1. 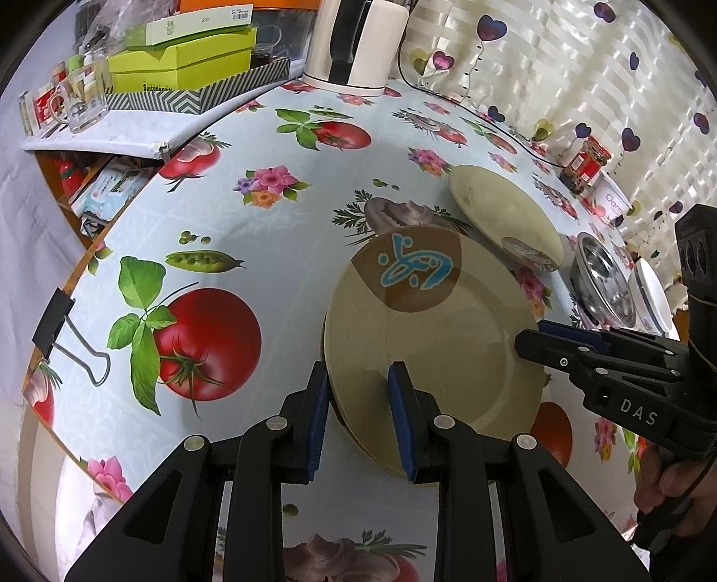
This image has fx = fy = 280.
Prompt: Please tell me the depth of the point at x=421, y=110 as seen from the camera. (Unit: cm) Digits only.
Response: 37.5

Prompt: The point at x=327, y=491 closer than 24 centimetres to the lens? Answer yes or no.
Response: Yes.

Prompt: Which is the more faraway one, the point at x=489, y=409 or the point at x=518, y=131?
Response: point at x=518, y=131

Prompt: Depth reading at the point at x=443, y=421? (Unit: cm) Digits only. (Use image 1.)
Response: 7.6

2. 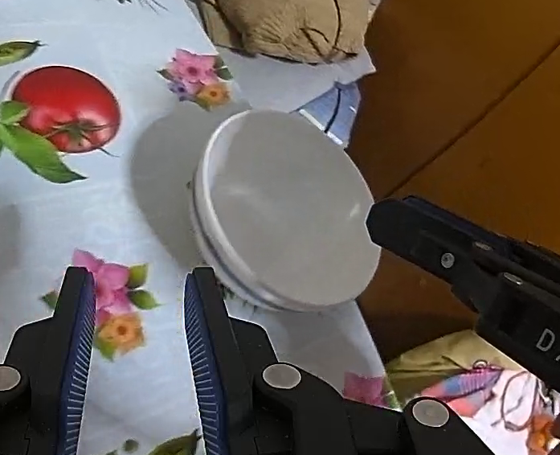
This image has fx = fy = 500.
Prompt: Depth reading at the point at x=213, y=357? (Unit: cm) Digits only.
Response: 9.1

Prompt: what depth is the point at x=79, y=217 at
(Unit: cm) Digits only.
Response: 24.1

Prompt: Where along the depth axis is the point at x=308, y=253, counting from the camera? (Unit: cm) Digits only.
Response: 29.0

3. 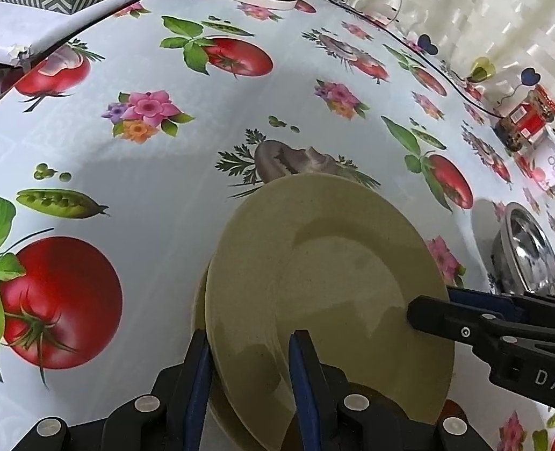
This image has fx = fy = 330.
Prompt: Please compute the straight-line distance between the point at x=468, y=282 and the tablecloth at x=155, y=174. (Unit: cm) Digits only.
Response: 25.3

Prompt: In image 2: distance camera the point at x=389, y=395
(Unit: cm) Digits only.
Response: 30.8

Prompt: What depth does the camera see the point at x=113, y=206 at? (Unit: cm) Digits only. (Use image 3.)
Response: 16.4

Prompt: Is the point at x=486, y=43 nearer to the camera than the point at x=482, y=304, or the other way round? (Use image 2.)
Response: point at x=482, y=304

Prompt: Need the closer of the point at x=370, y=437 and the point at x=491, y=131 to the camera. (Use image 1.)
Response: point at x=370, y=437

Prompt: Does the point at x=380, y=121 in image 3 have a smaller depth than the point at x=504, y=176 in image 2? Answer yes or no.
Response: Yes.

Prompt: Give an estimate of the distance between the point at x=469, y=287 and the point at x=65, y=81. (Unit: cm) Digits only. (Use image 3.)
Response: 35.9

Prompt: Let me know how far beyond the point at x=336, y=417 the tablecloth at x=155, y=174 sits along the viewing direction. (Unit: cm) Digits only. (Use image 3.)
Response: 11.2

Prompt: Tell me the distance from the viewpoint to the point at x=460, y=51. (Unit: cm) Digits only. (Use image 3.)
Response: 51.7

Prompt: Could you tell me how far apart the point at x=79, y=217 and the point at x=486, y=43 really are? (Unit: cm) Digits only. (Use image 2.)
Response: 82.7

